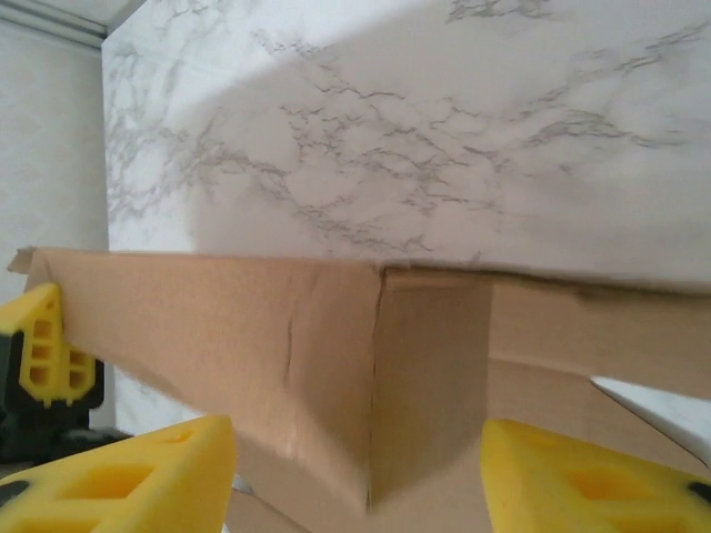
### Out of point [471, 220] and point [260, 358], which is closer in?
point [260, 358]

### i need the depth for point [113, 389]
I need it in m.
0.632 meters

### How far back from the lens is point [496, 317] in m?
0.238 meters

### Work out how far point [576, 500] is from the camera's viewpoint. I need it in m.
0.059 meters

